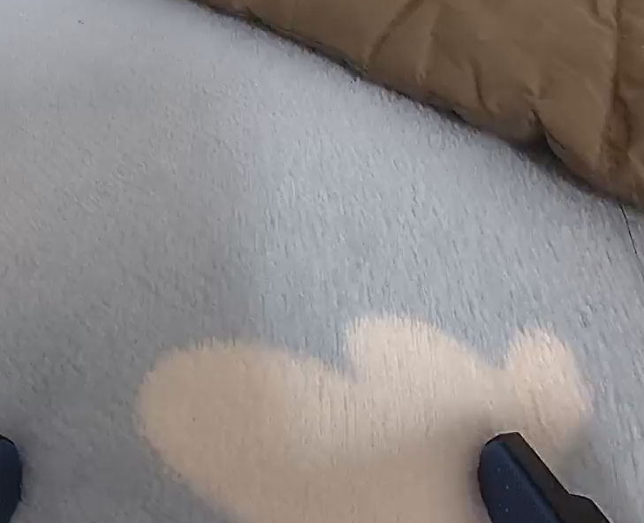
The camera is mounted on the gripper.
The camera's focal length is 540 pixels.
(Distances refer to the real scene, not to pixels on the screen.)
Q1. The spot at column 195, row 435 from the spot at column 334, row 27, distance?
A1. Looks like 12.0 cm.

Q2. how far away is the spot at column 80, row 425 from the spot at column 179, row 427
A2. Roughly 1.7 cm.

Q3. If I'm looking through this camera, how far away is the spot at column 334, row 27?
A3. It's about 14.8 cm away.

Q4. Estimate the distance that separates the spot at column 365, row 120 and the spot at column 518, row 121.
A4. About 3.9 cm.

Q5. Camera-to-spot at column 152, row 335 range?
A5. Roughly 9.1 cm.

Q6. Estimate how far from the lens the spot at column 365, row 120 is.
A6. 13.2 cm from the camera.

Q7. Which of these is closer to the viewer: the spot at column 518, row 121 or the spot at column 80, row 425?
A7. The spot at column 80, row 425 is nearer the lens.

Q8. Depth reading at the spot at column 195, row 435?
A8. Depth: 8.0 cm.

